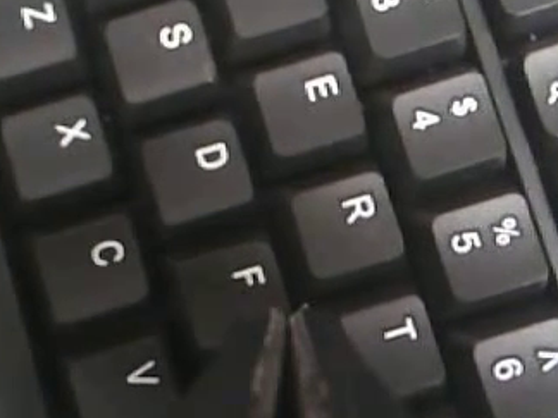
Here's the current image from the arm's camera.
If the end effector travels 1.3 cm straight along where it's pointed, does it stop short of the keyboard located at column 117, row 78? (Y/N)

Y

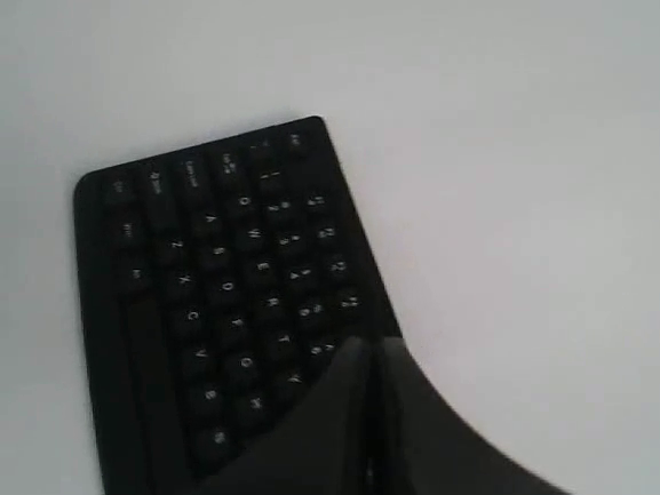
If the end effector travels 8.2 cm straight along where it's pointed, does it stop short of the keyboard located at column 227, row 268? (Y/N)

Y

